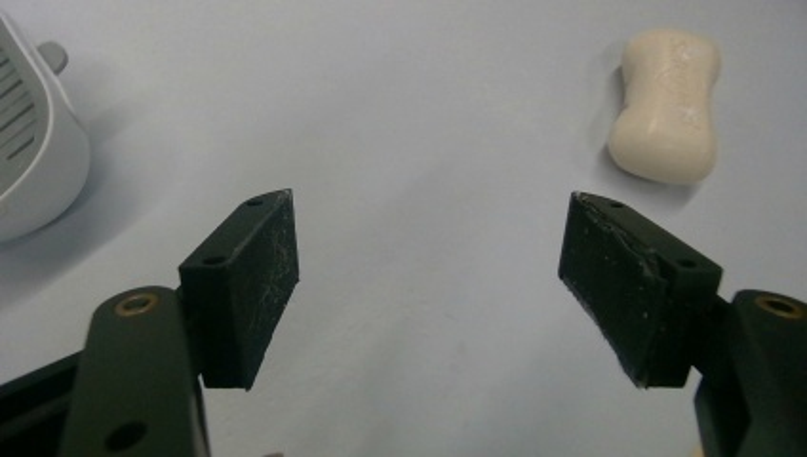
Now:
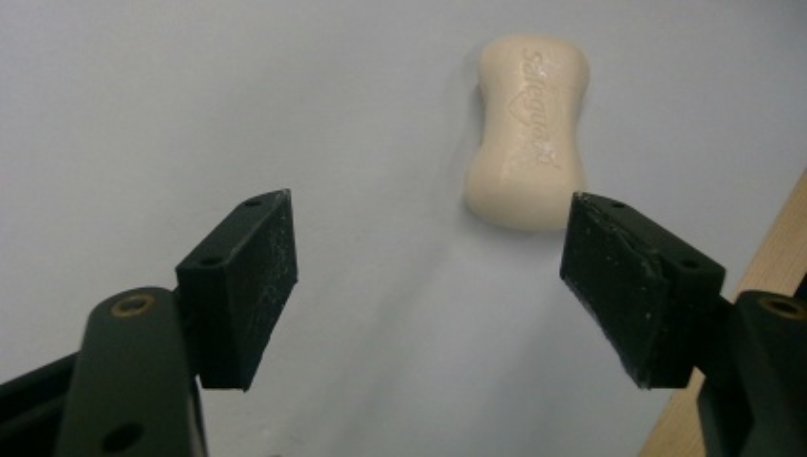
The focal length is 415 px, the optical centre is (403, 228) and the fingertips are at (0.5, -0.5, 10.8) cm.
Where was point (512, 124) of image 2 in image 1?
[659, 92]
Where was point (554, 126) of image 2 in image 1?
[695, 97]
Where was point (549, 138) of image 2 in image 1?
[690, 105]
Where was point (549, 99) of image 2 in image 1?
[691, 77]
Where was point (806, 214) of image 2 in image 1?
out of view
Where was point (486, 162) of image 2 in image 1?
[633, 119]
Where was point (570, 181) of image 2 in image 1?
[707, 139]
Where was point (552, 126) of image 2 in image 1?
[694, 97]
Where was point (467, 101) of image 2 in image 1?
[606, 80]
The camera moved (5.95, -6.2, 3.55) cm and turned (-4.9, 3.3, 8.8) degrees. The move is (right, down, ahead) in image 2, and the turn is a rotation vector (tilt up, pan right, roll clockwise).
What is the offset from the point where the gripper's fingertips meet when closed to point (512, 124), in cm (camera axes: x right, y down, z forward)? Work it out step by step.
Same point in image 1: (659, 92)
Lens distortion: small
Without the rotation = (659, 92) rotated by (4.9, -3.3, -8.8) degrees = (609, 20)
Disparity in y = 20 - 124 = -104 px
Pixels from centre = 20 - 228 = -208 px
Depth = (focal length * move down - pixels from centre * move ahead) / disparity = (415 * (-6.2) - (-208) * 3.55) / (-104) = (-2573 - (-738.4)) / (-104) = -1834.6 / (-104) = 17.6 cm
Right of the camera = (x - centre x) * depth / focal length = (512 - 403) * 17.6 / 415 = 4.6 cm
Down from the camera = (y - centre y) * depth / focal length = (124 - 228) * 17.6 / 415 = -4.4 cm
From the fingertips = (right, down, depth) - fingertips = (4.6, -4.4, 17.6) - (0.5, -0.5, 10.8) = (4.1, -3.9, 6.8) cm
Is that point where the fingertips would close? no
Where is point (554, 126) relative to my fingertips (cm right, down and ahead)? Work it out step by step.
Same point in image 1: (695, 97)
Lens distortion: small
Without the rotation = (695, 97) rotated by (4.9, -3.3, -8.8) degrees = (644, 21)
Disparity in y = 21 - 126 = -105 px
Pixels from centre = 21 - 228 = -207 px
Depth = (focal length * move down - pixels from centre * move ahead) / disparity = (415 * (-6.2) - (-207) * 3.55) / (-105) = (-2573 - (-734.85)) / (-105) = -1838.15 / (-105) = 17.5 cm
Right of the camera = (x - centre x) * depth / focal length = (554 - 403) * 17.5 / 415 = 6.4 cm
Down from the camera = (y - centre y) * depth / focal length = (126 - 228) * 17.5 / 415 = -4.3 cm
From the fingertips = (right, down, depth) - fingertips = (6.4, -4.3, 17.5) - (0.5, -0.5, 10.8) = (5.9, -3.8, 6.7) cm
Is that point where the fingertips would close? no
